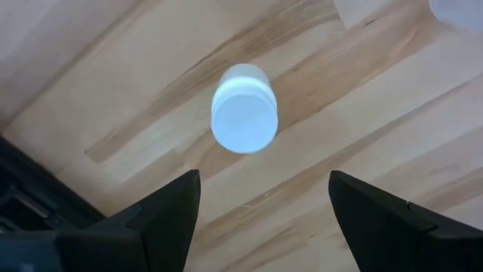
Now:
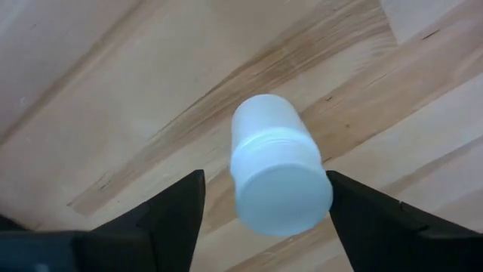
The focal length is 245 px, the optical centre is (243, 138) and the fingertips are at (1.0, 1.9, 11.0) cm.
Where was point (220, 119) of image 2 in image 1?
[209, 83]
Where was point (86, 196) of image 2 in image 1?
[100, 145]
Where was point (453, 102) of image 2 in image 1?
[393, 77]
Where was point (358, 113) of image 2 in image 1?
[318, 83]
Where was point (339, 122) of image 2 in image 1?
[302, 90]
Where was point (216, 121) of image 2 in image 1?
[206, 84]
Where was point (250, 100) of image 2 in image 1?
[232, 67]
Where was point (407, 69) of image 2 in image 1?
[354, 49]
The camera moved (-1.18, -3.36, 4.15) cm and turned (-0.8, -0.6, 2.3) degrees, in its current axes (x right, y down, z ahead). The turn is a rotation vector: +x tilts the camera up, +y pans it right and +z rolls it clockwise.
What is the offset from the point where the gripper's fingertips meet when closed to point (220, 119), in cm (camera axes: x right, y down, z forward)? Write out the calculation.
Match in image 1: (209, 83)
Lens distortion: small
Corrected for the turn = (209, 83) rotated by (0.8, 0.6, -2.3) degrees = (209, 81)
Parallax in y = 81 - 119 = -38 px
Pixels from centre = 81 - 138 = -57 px
Depth = (focal length * move down - pixels from centre * move ahead) / parallax = (245 * (-3.36) - (-57) * 4.15) / (-38) = (-823.2 - (-236.55)) / (-38) = -586.65 / (-38) = 15.4 cm
Right of the camera = (x - centre x) * depth / focal length = (220 - 243) * 15.4 / 245 = -1.4 cm
Down from the camera = (y - centre y) * depth / focal length = (119 - 138) * 15.4 / 245 = -1.2 cm
From the fingertips = (right, down, depth) - fingertips = (-1.4, -1.2, 15.4) - (1.0, 1.9, 11.0) = (-2.4, -3.1, 4.4) cm
Between the fingers? no
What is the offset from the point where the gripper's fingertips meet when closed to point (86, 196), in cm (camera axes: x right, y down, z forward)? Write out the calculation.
Match in image 1: (100, 145)
Lens distortion: small
Corrected for the turn = (100, 145) rotated by (0.8, 0.6, -2.3) degrees = (104, 147)
Parallax in y = 147 - 196 = -49 px
Pixels from centre = 147 - 138 = 9 px
Depth = (focal length * move down - pixels from centre * move ahead) / parallax = (245 * (-3.36) - 9 * 4.15) / (-49) = (-823.2 - 37.35) / (-49) = -860.55 / (-49) = 17.6 cm
Right of the camera = (x - centre x) * depth / focal length = (86 - 243) * 17.6 / 245 = -11.3 cm
Down from the camera = (y - centre y) * depth / focal length = (196 - 138) * 17.6 / 245 = 4.2 cm
From the fingertips = (right, down, depth) - fingertips = (-11.3, 4.2, 17.6) - (1.0, 1.9, 11.0) = (-12.3, 2.3, 6.6) cm
Between the fingers? no
